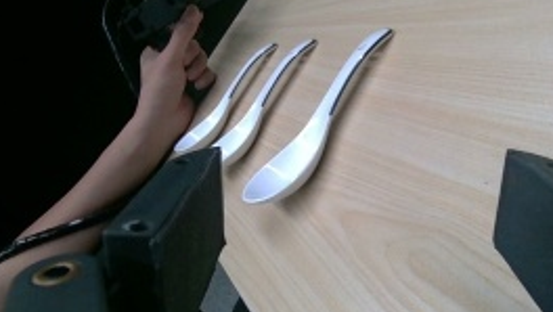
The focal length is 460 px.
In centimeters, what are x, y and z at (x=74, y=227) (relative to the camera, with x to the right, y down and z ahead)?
(-20.0, 7.1, 47.2)

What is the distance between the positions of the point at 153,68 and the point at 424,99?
13.66 inches

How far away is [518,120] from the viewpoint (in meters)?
0.164

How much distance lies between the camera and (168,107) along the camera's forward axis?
0.494 metres

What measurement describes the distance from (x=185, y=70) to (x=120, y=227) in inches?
17.88

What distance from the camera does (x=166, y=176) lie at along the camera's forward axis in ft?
0.295

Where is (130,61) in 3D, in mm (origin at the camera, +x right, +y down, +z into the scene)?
(-162, -106, 523)

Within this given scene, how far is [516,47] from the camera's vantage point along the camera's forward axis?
0.184m

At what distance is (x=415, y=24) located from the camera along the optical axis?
0.257m

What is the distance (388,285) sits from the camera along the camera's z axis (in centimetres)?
17.5

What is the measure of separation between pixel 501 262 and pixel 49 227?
1.482 feet

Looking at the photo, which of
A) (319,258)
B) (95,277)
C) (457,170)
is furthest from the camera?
(319,258)

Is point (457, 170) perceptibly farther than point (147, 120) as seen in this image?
No

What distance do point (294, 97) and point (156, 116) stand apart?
0.206m

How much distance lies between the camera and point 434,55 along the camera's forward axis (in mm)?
227

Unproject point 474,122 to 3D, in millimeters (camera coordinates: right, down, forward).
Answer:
(82, -14, 182)

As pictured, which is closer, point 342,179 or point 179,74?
point 342,179

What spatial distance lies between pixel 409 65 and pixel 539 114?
0.302 feet

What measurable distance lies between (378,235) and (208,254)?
0.116m

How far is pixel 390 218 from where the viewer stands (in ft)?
0.631

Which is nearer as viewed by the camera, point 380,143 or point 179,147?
point 380,143

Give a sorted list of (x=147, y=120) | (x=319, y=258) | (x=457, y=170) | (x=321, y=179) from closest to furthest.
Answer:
(x=457, y=170) < (x=319, y=258) < (x=321, y=179) < (x=147, y=120)

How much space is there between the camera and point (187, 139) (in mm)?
427
